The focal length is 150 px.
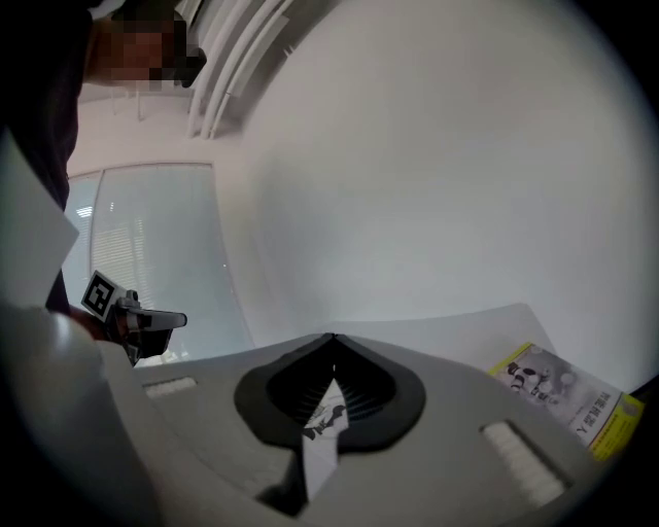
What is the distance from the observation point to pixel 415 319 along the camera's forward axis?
48.6cm

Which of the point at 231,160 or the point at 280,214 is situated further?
the point at 231,160

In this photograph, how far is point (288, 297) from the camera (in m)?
1.002

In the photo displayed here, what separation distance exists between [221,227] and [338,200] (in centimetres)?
100.8

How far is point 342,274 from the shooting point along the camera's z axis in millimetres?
672

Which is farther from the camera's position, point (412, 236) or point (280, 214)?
point (280, 214)

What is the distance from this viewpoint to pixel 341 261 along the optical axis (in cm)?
66.0

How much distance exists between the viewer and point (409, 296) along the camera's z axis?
19.32 inches

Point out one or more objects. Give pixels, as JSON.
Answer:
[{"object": "yellow-edged book", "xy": [565, 397]}]

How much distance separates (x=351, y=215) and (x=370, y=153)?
9.19 inches

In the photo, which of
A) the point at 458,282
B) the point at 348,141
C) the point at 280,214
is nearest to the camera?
the point at 458,282

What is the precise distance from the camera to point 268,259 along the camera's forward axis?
1.089 metres

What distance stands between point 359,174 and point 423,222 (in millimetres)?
281

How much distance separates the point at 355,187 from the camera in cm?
54.0

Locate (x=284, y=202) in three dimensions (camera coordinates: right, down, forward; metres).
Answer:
(-0.265, -0.337, 0.844)

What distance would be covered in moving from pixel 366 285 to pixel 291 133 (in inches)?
34.87

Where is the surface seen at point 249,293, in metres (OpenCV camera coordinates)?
(-0.627, 0.257, 1.110)

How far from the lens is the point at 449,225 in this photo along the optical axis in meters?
0.363
